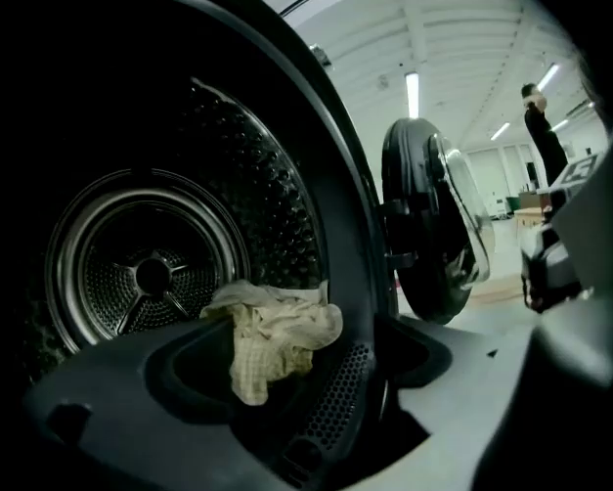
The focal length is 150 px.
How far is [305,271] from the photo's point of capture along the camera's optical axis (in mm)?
358

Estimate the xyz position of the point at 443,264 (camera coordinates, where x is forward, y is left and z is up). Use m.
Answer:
(0.158, -0.187, -0.026)

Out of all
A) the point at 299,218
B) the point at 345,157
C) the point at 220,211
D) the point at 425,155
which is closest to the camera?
the point at 345,157

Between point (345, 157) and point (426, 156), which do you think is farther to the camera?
point (426, 156)

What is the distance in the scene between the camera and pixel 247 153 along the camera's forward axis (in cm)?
27.7

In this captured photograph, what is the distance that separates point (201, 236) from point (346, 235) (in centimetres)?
45.2

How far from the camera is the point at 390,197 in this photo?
17.0cm

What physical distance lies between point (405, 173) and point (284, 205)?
0.265 metres

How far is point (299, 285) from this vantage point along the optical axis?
1.200ft

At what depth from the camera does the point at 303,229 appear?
34.8 centimetres

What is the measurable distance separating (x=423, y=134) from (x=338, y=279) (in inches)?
11.11

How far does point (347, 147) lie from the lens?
0.451 ft

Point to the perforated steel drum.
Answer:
[151, 275]

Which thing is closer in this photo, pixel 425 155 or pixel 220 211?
pixel 425 155

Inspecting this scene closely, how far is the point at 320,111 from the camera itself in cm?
10.5

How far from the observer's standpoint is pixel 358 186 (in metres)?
0.146

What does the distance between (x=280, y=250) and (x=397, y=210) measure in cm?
31.4

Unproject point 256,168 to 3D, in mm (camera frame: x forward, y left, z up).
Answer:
(311, 116, 179)
